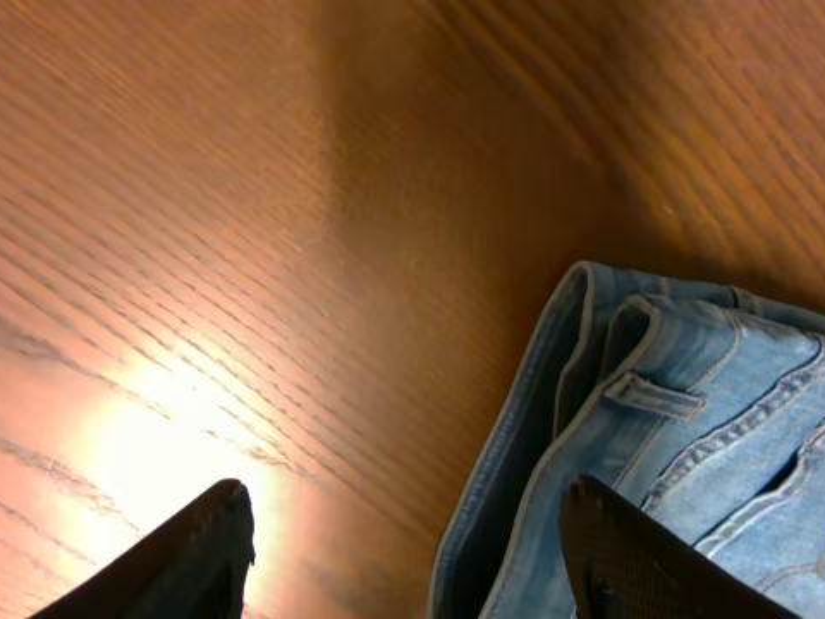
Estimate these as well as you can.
Question: Pulling the stitched back pocket seen at (822, 542) to centre it in the picture: is the leading edge its right or left side?
Answer: left

Question: Suppose the planner mirrors the frame horizontally. Which side, left or right, holds the denim seen at (757, 420)?
Answer: left

